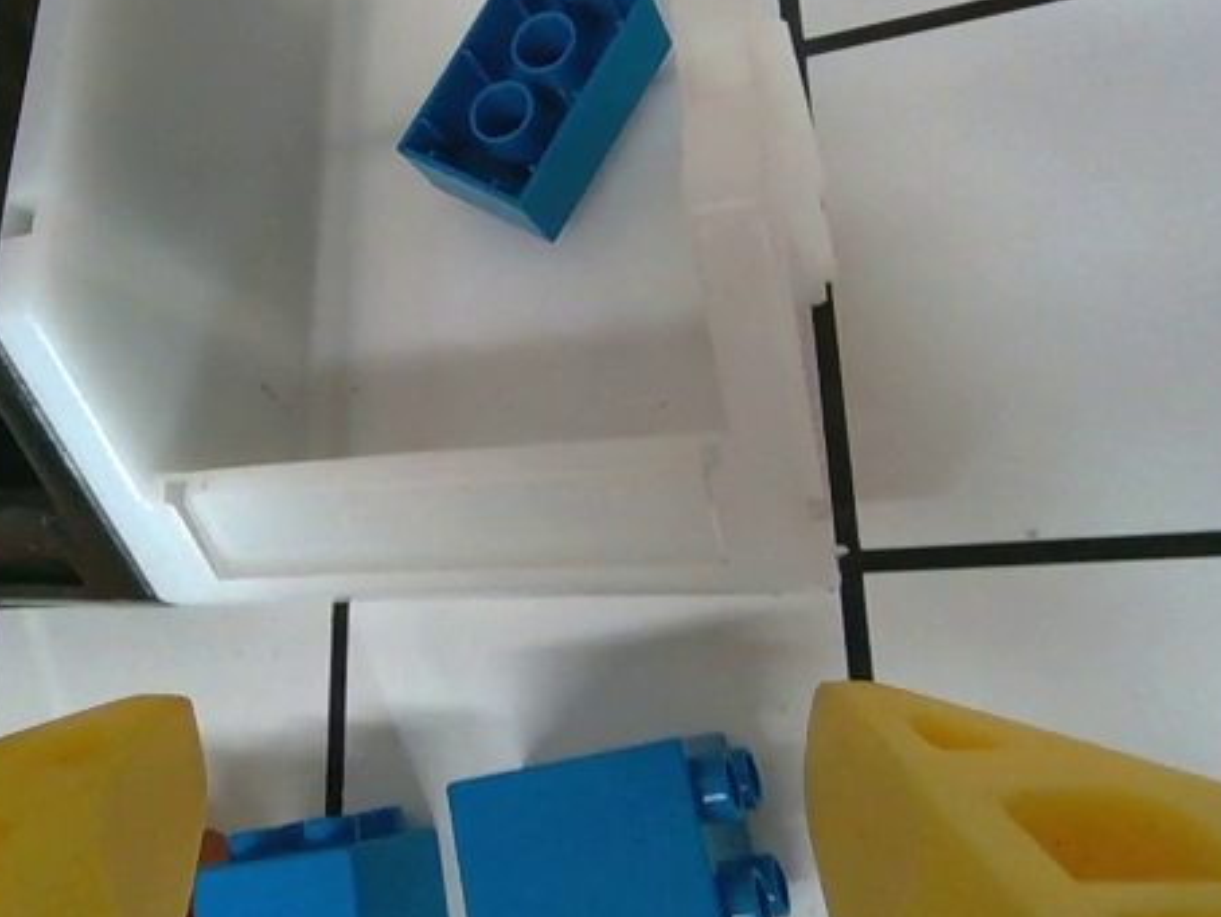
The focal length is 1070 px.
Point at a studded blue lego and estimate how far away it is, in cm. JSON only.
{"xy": [563, 49], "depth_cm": 21.3}
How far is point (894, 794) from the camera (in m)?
0.074
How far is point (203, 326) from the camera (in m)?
0.194
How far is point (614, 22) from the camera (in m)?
0.205
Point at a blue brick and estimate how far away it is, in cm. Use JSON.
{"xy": [329, 902], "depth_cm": 16.7}
